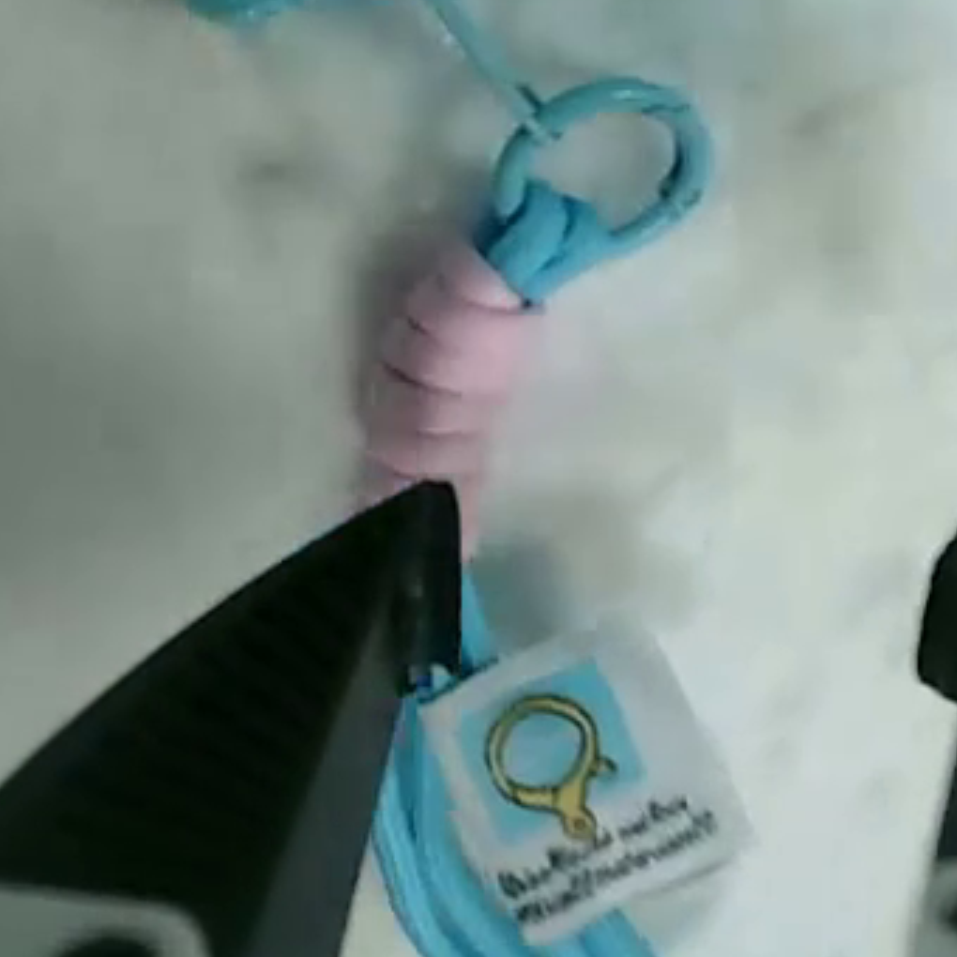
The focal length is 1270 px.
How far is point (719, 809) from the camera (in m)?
0.153
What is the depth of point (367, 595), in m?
0.118
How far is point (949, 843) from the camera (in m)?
0.085
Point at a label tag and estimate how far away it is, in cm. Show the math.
Pixel: (592, 789)
Endpoints: (523, 654), (635, 897)
Apparent span = √((635 − 523)² + (897 − 654)²) = 268 px
Real span ≈ 3.1 cm
Distance = focal length × real span ÷ apparent span = 1270 × 3.1 ÷ 268 = 14.7 cm
